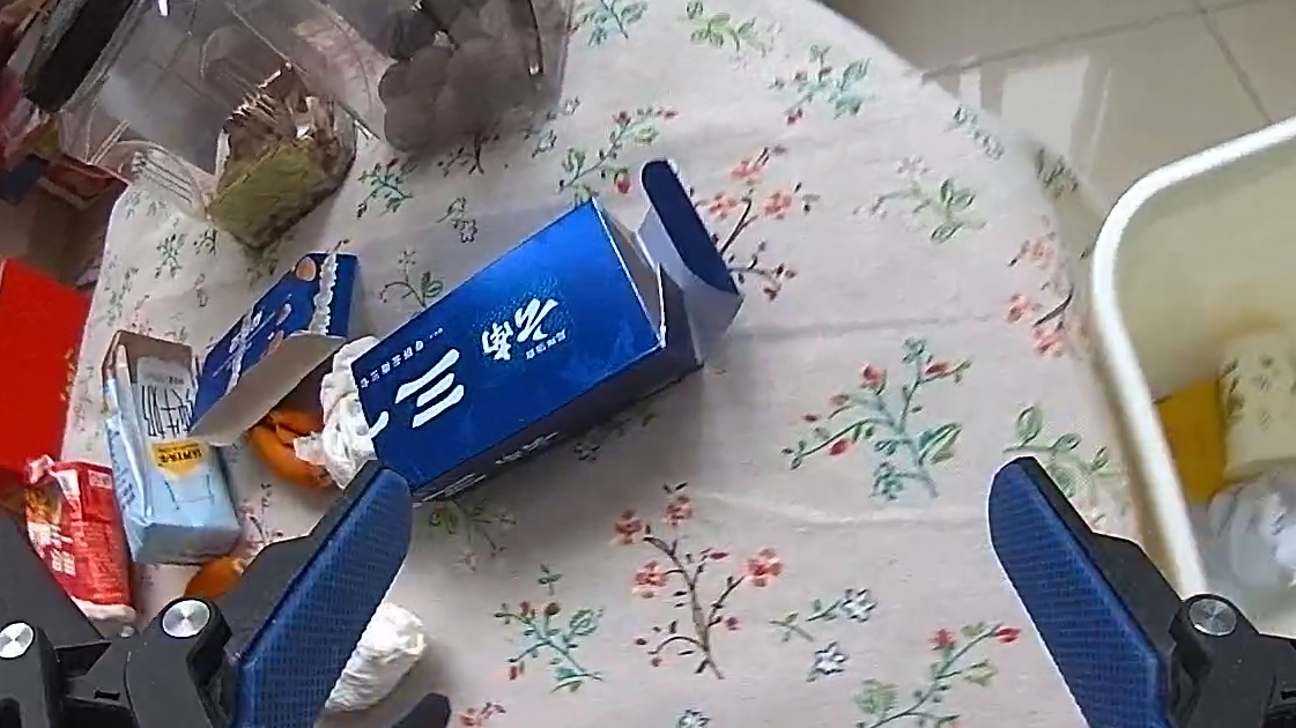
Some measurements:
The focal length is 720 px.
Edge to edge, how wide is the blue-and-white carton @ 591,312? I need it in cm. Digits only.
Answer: 5.9
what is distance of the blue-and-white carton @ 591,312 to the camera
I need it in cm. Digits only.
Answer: 20.0
